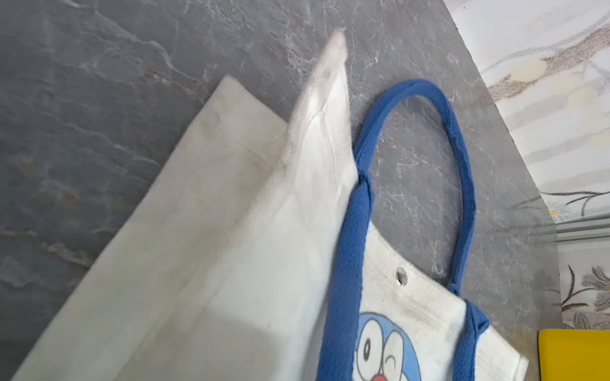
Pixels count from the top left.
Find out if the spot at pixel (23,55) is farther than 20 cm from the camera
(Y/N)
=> N
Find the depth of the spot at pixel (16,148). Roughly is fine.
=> About 11 cm from the camera.
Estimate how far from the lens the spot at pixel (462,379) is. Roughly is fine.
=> Somewhere near 22 cm.
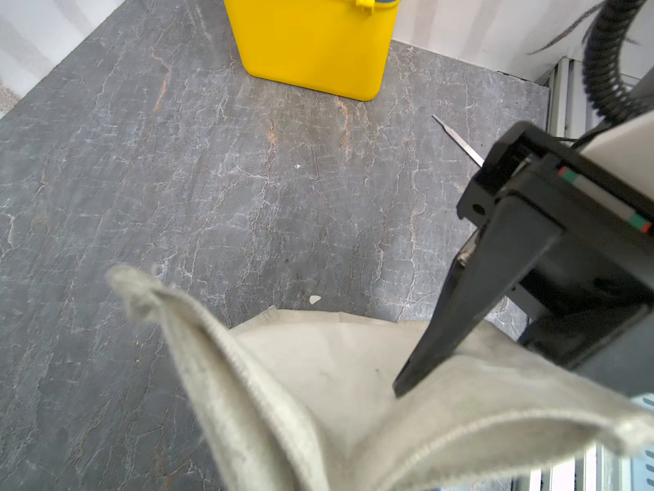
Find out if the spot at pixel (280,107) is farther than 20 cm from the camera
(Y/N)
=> Y
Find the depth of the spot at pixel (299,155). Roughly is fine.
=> About 34 cm from the camera.
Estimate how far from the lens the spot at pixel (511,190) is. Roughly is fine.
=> Somewhere near 9 cm.
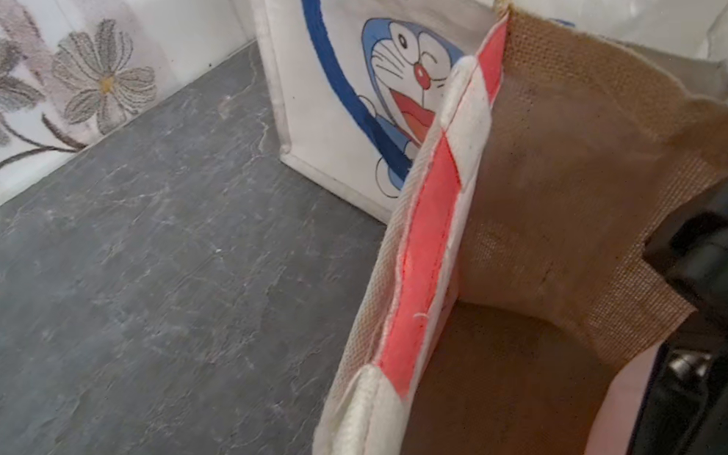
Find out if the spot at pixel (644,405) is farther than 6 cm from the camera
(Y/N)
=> Y
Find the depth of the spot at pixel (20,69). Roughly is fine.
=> About 47 cm from the camera.
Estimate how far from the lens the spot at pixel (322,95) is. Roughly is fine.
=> Somewhere near 36 cm.
